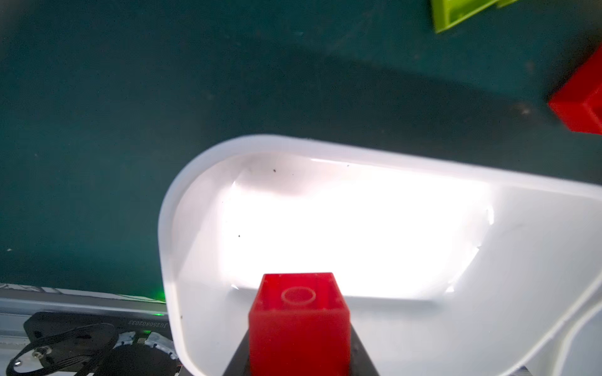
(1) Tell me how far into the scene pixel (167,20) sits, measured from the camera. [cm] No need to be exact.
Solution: Around 12 cm.
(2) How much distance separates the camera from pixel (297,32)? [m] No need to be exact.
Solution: Around 0.13 m.
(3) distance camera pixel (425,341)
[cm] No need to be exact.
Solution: 19 cm.
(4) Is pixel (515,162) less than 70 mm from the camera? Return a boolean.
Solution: false
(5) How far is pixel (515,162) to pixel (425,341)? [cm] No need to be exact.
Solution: ~16 cm
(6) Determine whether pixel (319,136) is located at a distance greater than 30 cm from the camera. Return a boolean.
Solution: false
